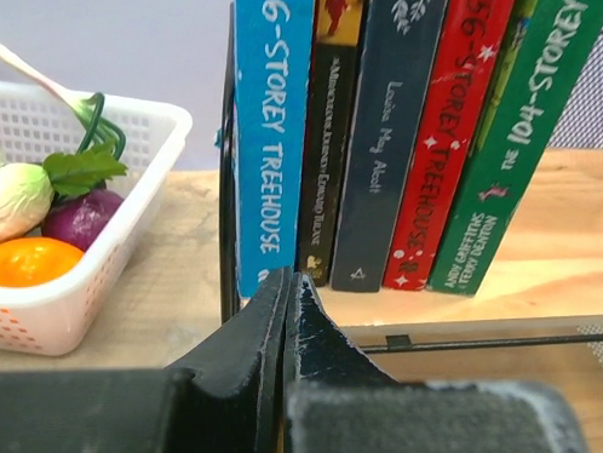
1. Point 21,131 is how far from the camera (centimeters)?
Roughly 47.9 cm
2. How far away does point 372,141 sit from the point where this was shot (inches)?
Roughly 6.2 in
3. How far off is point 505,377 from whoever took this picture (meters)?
Roughly 0.355 m
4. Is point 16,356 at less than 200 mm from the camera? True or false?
False
